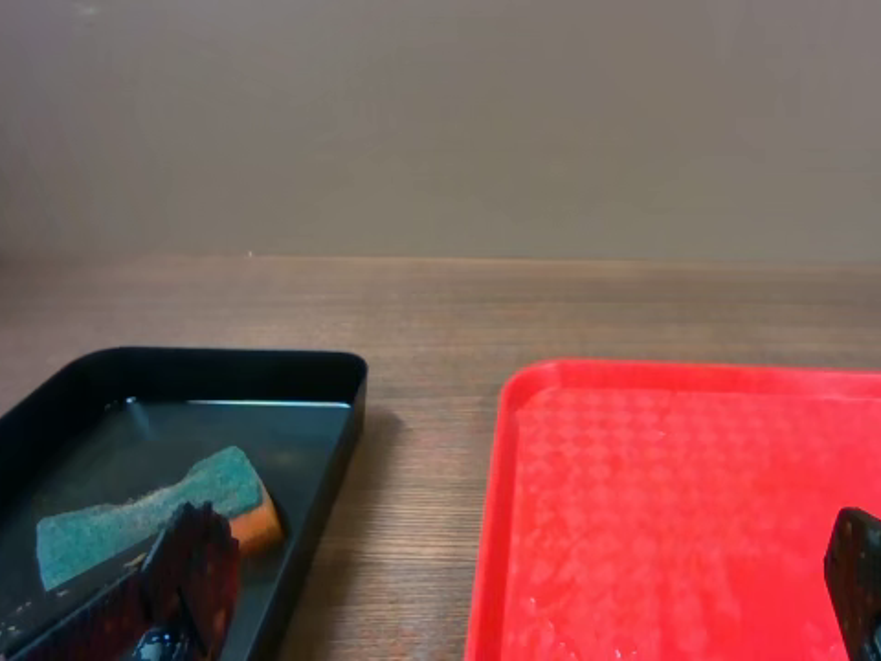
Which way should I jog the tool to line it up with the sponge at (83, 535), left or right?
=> From what I can see, left.
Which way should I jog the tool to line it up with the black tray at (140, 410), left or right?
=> From what I can see, left.
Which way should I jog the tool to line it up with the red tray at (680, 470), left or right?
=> From what I can see, right.
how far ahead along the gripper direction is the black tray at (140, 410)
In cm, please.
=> 25.3 cm along the approach axis.
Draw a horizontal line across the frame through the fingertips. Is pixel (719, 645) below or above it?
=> Pixel (719, 645) appears below the fingertips in the frame.
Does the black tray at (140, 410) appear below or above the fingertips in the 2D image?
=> The black tray at (140, 410) appears above the fingertips in the 2D image.
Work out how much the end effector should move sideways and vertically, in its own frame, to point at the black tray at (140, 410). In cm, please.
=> Shift 25.5 cm left and 14.3 cm down.
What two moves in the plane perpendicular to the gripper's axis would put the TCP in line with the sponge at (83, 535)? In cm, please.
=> The sideways and vertical offset from the gripper's axis to the sponge at (83, 535) is 19.6 cm left and 12.2 cm down.
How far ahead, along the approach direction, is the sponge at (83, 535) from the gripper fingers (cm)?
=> 12.2 cm forward.
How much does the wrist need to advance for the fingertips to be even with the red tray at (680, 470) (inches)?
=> About 8.2 in, forward only.
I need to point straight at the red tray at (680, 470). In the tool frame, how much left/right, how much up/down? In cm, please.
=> The gripper should go 8.8 cm right and 15.5 cm down.
